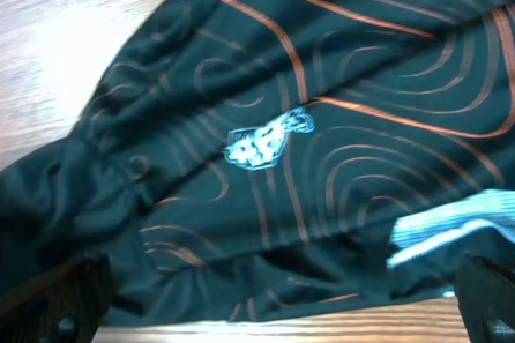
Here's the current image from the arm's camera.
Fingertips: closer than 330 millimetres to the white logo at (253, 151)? Yes.
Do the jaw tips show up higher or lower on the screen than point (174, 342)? Higher.
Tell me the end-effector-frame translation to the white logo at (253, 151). Left 20 millimetres, down 38 millimetres, forward 139 millimetres.
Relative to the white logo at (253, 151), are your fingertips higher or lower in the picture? Lower.
